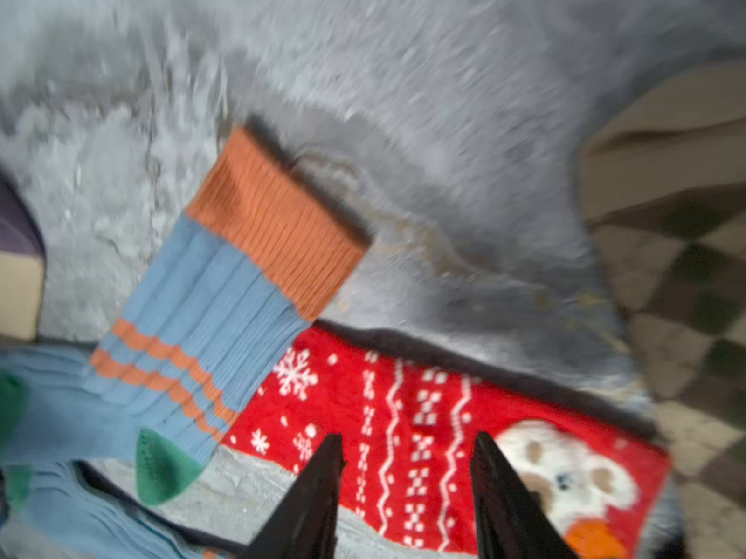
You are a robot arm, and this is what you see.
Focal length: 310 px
What's the z-distance of the red sock from the camera?
129 millimeters
Give me the side offset to the red sock, measured from the fingertips.
left by 2 millimeters
